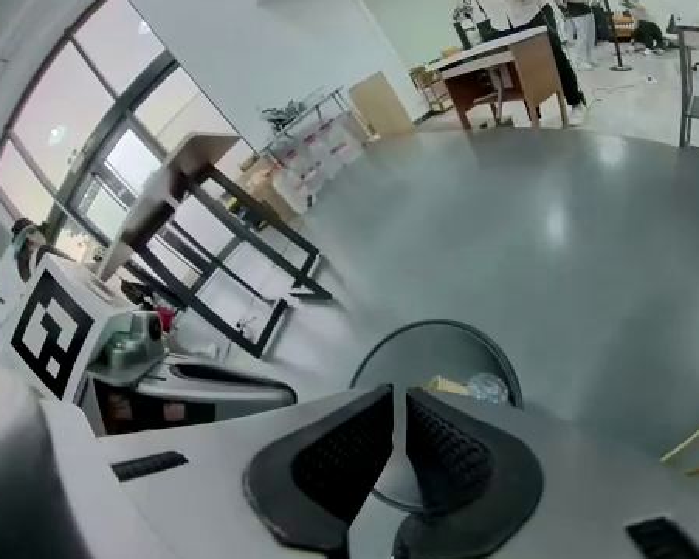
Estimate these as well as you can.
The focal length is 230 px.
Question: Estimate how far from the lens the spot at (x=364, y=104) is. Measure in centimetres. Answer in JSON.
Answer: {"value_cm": 270.1}

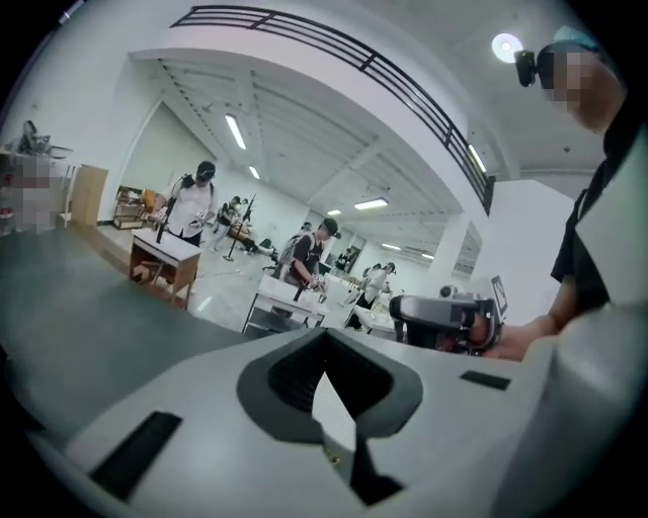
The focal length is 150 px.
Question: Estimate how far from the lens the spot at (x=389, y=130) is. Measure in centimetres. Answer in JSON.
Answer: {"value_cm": 124.1}

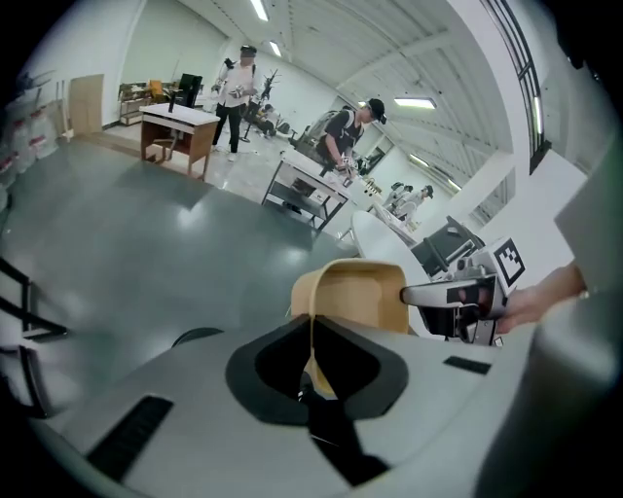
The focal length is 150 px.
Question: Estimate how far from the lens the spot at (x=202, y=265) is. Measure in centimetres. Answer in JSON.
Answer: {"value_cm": 69.0}

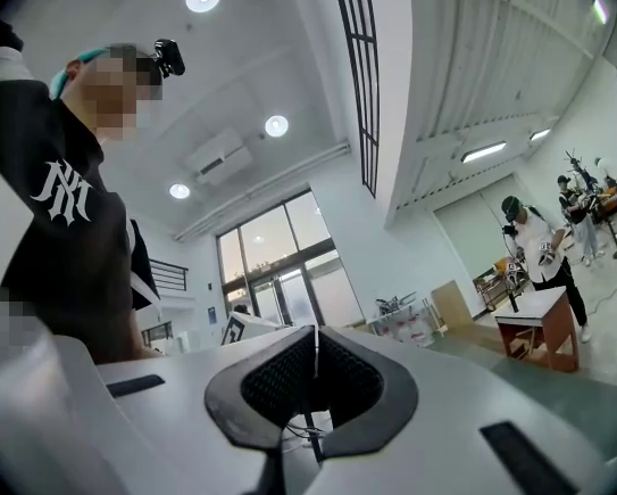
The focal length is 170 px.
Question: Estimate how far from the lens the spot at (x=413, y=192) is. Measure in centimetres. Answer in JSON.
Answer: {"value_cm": 308.6}

